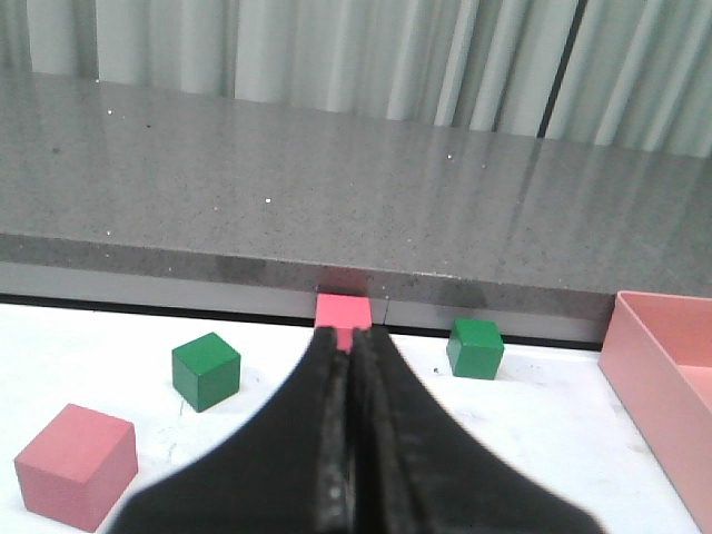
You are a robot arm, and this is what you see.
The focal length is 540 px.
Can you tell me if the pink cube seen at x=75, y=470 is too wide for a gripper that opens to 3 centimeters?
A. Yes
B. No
A
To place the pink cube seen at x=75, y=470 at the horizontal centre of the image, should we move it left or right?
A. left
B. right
B
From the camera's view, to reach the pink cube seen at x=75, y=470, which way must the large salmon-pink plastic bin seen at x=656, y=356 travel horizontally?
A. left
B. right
A
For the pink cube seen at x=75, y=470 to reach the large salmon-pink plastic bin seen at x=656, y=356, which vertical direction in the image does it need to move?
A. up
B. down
A
